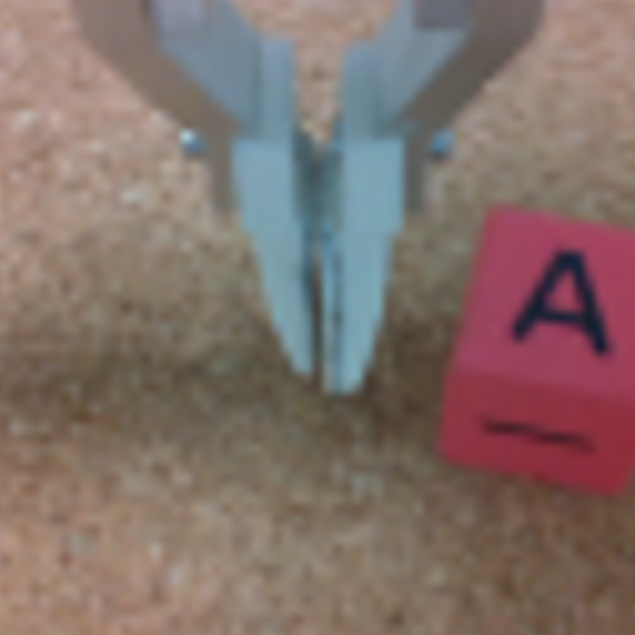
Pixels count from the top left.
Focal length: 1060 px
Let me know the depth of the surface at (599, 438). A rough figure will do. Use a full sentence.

In this image, the depth of the surface at (599, 438) is roughly 7 in.

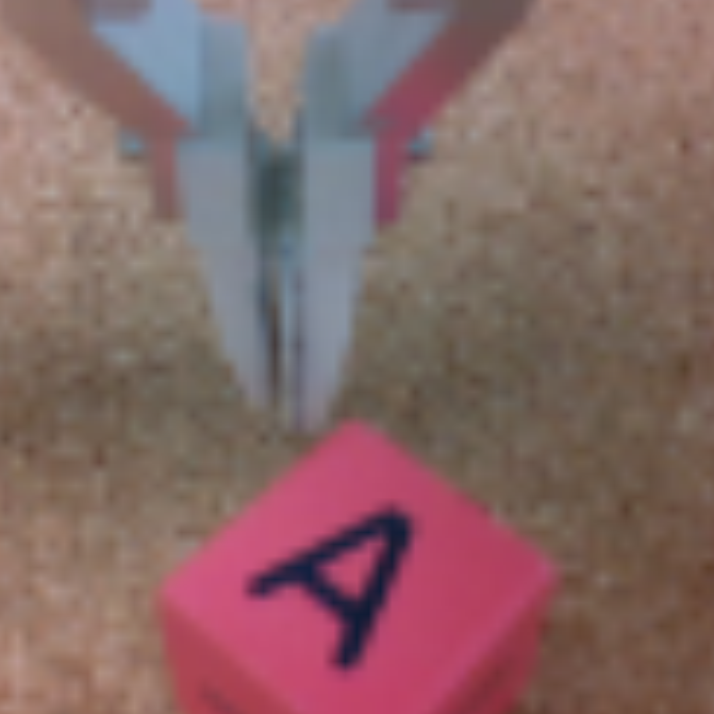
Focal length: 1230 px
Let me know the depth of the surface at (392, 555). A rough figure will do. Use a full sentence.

In this image, the depth of the surface at (392, 555) is roughly 6 in.

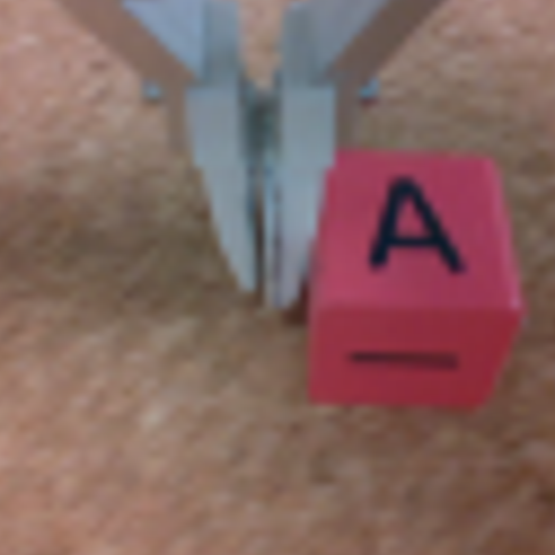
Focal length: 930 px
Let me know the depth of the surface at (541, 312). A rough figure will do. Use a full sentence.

In this image, the depth of the surface at (541, 312) is roughly 8 in.

